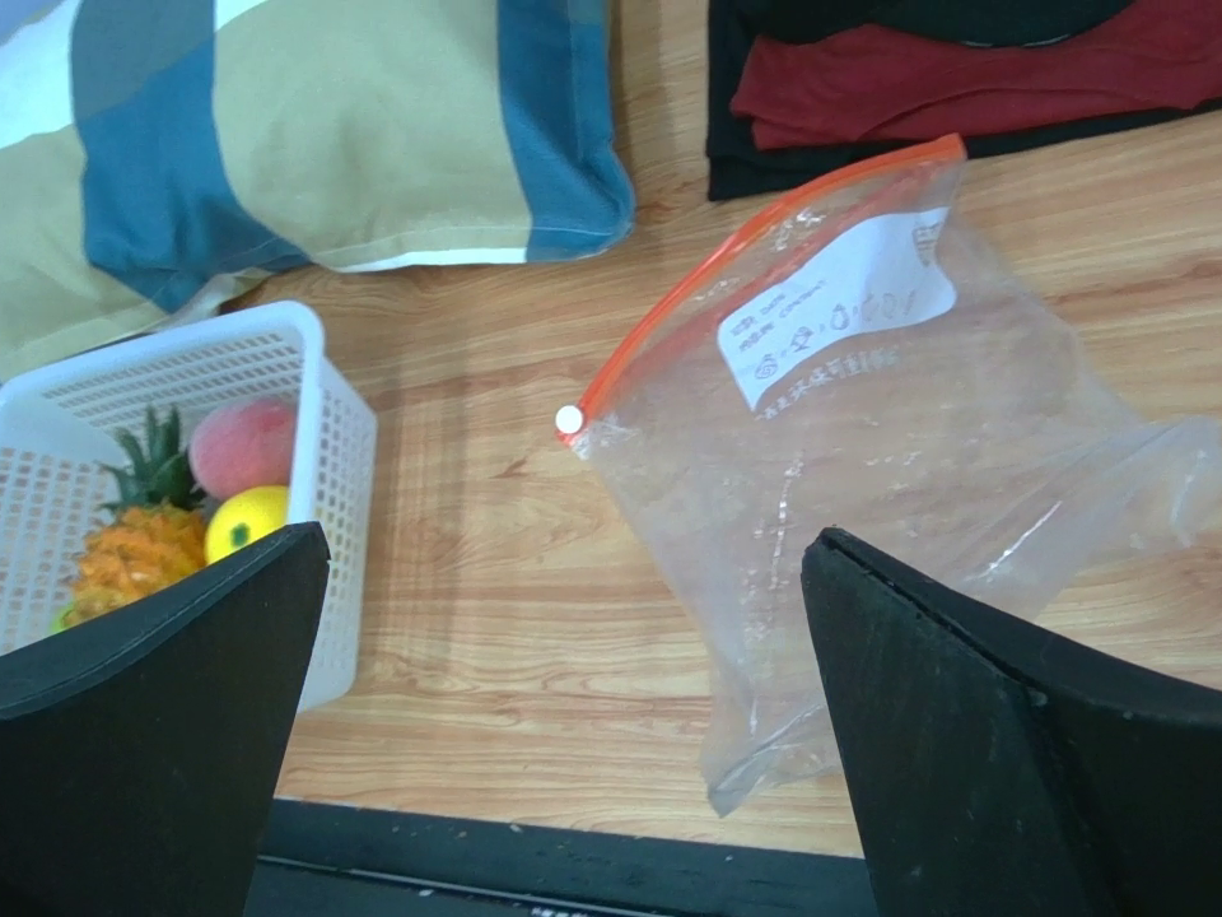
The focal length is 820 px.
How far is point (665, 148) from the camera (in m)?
0.525
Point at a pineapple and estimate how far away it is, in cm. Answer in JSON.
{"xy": [144, 549], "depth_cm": 50.8}
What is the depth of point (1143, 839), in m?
0.061
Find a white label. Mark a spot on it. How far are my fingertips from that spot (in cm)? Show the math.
Where the fingertips would meet: pixel (557, 550), depth ≈ 14.9 cm
White label: pixel (868, 288), depth ≈ 35.9 cm
Ahead = object depth - fingertip depth = 35.9 - 14.9 = 21.0 cm
Right of the fingertips ≈ 13.6 cm
Down from the fingertips ≈ -9.0 cm
Total distance = √(ahead² + right² + down²) = √(21.0² + 13.6² + (-9.0)²) = 26.6 cm
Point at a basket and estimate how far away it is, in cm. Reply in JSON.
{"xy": [37, 485], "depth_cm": 63.3}
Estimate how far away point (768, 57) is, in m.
0.471
